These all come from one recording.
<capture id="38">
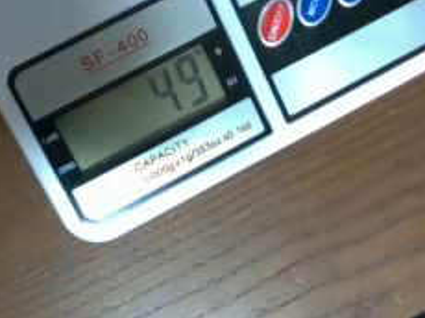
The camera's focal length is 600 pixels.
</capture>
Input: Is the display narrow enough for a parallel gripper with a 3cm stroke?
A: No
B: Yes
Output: B
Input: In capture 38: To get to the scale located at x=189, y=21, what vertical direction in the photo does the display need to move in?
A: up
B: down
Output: A
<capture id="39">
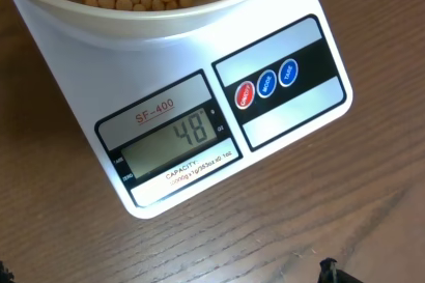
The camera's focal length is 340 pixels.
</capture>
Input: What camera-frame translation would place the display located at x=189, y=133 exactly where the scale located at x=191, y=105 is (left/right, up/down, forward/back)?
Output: 0.1cm to the right, then 1.5cm up, then 0.1cm back
